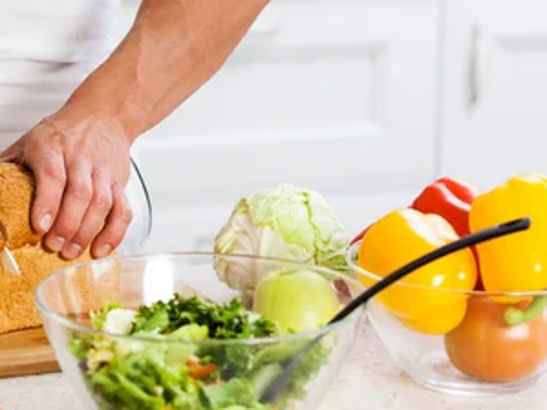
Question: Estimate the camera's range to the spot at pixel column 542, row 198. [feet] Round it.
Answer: 6

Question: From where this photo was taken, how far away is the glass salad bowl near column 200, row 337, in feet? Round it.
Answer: 6

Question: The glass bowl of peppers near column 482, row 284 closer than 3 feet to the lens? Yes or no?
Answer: no

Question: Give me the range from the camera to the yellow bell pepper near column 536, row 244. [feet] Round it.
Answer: 6

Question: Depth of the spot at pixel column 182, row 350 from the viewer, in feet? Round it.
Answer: 6

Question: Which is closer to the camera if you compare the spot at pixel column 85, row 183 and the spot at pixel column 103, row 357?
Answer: spot at pixel column 103, row 357

